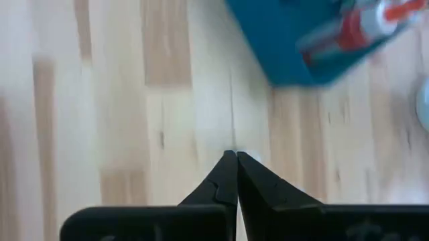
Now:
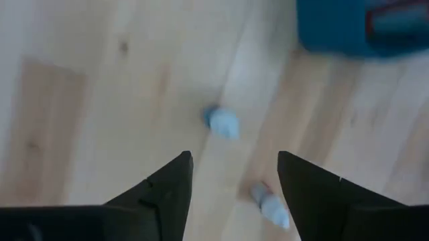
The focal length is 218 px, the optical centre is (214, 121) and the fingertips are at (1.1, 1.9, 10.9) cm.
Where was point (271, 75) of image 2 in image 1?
[262, 113]
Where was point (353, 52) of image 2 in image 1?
[305, 82]
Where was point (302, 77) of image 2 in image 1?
[282, 107]
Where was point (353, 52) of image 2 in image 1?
[305, 82]
